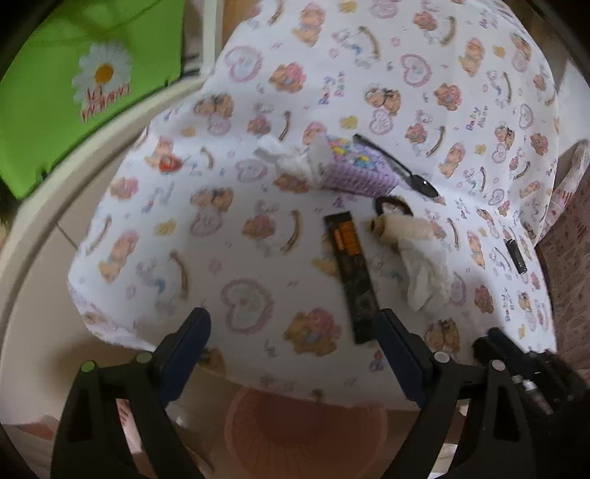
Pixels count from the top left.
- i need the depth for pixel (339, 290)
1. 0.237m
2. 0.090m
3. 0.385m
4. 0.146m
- 4. 0.146m
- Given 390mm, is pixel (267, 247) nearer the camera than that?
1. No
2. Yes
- 2. Yes
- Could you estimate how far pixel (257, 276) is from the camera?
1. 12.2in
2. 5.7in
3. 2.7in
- 2. 5.7in
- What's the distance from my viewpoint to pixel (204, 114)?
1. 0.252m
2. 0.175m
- 2. 0.175m
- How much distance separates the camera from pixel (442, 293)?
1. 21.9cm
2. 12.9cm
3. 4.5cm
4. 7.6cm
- 2. 12.9cm
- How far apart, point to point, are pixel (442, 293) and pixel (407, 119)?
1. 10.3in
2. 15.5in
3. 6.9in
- 3. 6.9in
